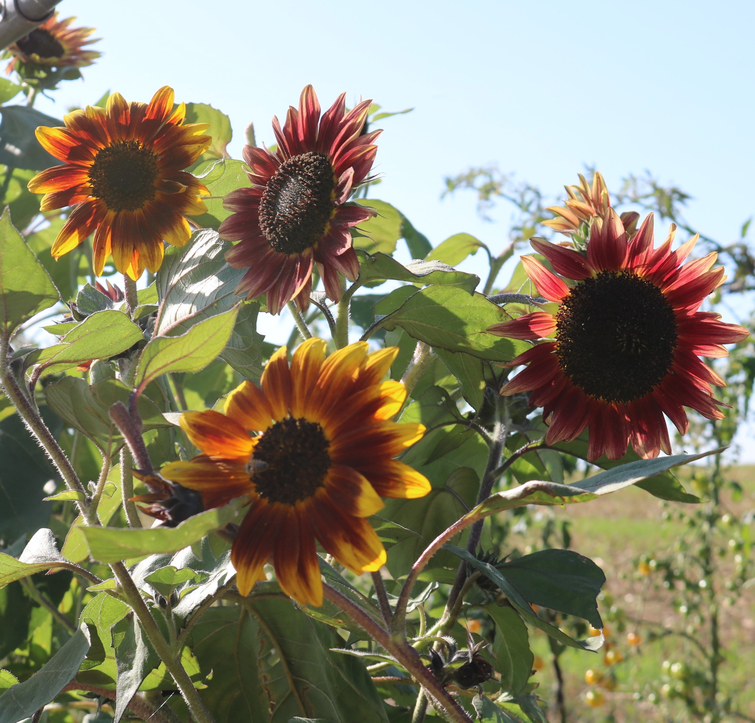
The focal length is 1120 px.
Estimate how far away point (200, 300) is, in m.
0.67
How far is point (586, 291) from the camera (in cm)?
68.3
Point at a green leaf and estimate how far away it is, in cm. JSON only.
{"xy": [584, 487], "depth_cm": 53.8}
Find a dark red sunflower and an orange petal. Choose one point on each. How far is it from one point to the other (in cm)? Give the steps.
Dark red sunflower: pixel (304, 463), depth ≈ 55.1 cm
Orange petal: pixel (217, 434), depth ≈ 54.4 cm
Offset in the image plane ≈ 4.5 cm
Depth offset = 55.1 - 54.4 = 0.7 cm
Distance = √(offset in the image plane² + depth offset²) = √(4.5² + 0.7²) = 4.6 cm
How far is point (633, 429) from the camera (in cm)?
68.1
